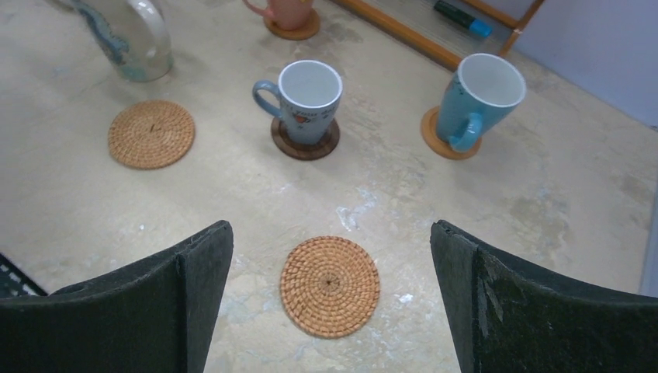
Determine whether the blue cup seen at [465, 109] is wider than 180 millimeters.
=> nope
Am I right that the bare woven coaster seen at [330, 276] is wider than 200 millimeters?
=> nope
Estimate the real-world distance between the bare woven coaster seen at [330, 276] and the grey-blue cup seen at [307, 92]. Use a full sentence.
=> In the real scene, the bare woven coaster seen at [330, 276] and the grey-blue cup seen at [307, 92] are separated by 208 millimeters, point to point.
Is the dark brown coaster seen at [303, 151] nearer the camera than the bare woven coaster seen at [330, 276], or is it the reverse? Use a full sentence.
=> From the camera's viewpoint, the closer of the dark brown coaster seen at [303, 151] and the bare woven coaster seen at [330, 276] is the bare woven coaster.
